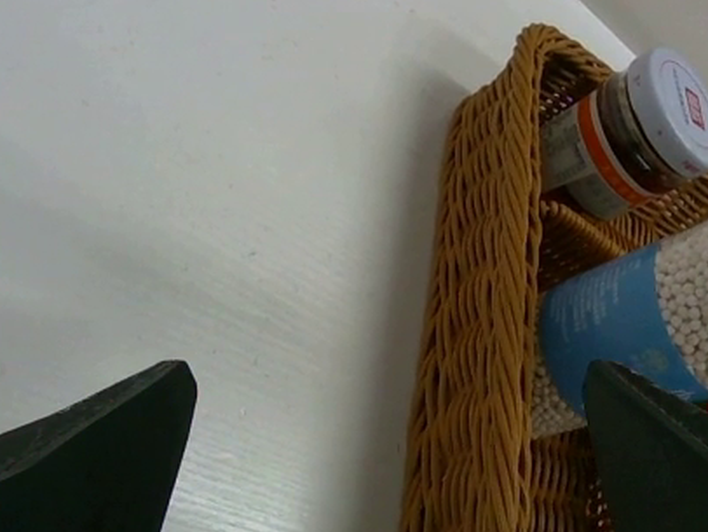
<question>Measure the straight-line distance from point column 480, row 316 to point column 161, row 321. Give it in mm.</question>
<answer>113</answer>
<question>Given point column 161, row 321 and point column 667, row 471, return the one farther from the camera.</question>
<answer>point column 161, row 321</answer>
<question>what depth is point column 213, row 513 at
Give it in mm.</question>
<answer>209</answer>
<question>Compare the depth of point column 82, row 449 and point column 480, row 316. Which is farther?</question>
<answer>point column 480, row 316</answer>
